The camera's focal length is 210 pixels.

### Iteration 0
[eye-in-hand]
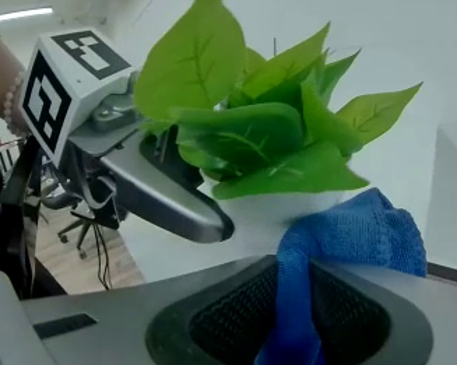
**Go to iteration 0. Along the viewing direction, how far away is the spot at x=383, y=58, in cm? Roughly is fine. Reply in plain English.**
Relative to the camera, the spot at x=383, y=58 sits at a depth of 57 cm.

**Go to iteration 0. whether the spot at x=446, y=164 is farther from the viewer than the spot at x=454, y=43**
Yes.


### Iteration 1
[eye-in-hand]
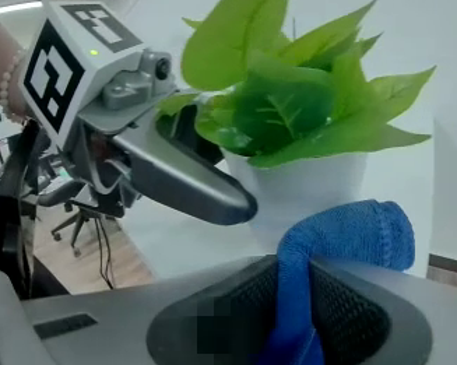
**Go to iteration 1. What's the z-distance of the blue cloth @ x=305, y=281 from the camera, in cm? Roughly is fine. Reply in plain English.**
Relative to the camera, the blue cloth @ x=305, y=281 sits at a depth of 10 cm.

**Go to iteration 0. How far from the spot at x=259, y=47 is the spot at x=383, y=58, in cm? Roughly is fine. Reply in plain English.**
Measured point to point, the spot at x=383, y=58 and the spot at x=259, y=47 are 71 cm apart.

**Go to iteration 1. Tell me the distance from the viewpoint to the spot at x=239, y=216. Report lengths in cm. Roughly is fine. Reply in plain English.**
From where the picture was taken, the spot at x=239, y=216 is about 14 cm away.

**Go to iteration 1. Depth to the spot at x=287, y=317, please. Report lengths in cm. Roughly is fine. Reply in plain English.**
The camera sees the spot at x=287, y=317 at a depth of 10 cm.

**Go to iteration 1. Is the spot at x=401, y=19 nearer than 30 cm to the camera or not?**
No.

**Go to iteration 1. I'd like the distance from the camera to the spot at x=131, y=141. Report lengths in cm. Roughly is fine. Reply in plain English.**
From the lens, the spot at x=131, y=141 is about 14 cm away.

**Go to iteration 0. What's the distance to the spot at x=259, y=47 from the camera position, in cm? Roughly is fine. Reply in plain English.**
The distance from the camera to the spot at x=259, y=47 is 106 cm.

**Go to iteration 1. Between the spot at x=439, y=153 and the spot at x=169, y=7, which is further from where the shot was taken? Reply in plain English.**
Looking at the spot at x=169, y=7 and the spot at x=439, y=153, the one further back is the spot at x=169, y=7.

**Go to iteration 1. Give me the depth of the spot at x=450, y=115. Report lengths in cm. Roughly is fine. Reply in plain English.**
From where the picture was taken, the spot at x=450, y=115 is about 45 cm away.

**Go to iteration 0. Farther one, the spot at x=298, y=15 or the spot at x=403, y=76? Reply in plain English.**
Seen from the camera, of the spot at x=298, y=15 and the spot at x=403, y=76 the further one is the spot at x=298, y=15.

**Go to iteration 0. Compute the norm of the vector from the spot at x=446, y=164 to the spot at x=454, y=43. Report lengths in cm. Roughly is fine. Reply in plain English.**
Between the spot at x=446, y=164 and the spot at x=454, y=43, the distance is 46 cm.

